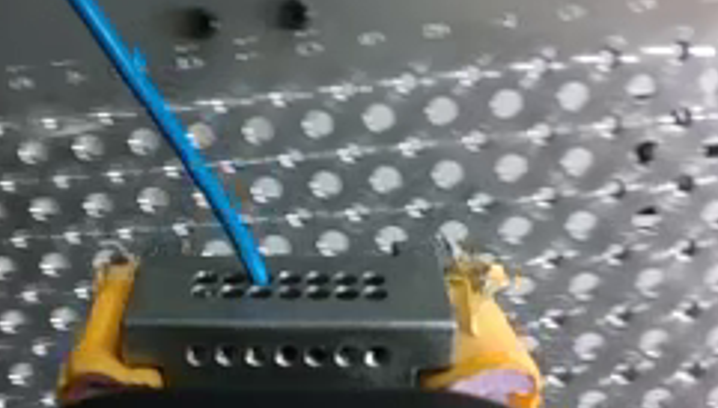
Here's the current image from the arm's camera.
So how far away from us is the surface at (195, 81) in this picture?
About 29.8 centimetres.
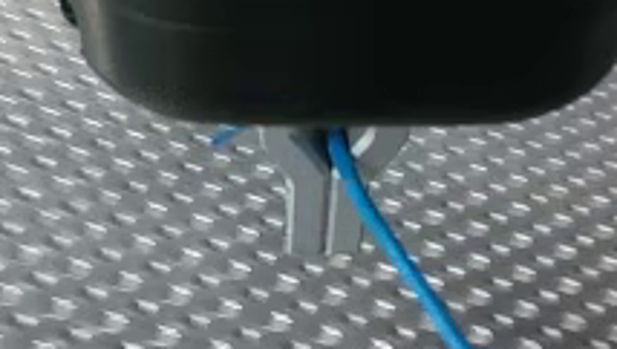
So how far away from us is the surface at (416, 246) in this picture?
About 38.4 centimetres.
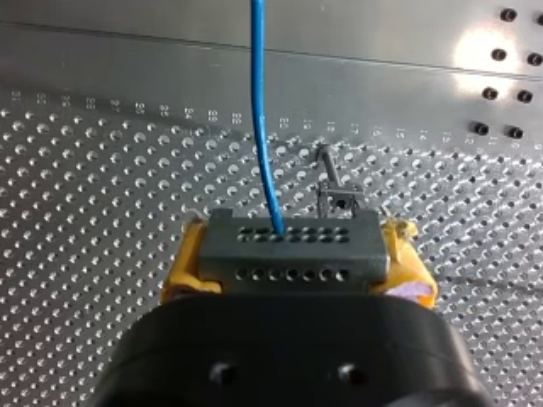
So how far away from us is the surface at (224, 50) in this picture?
About 43.4 centimetres.
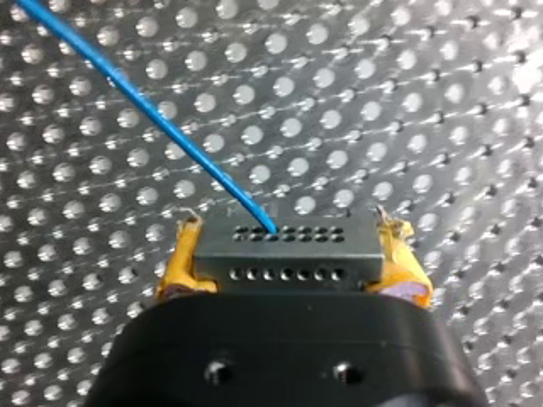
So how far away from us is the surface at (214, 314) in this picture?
About 8.3 centimetres.
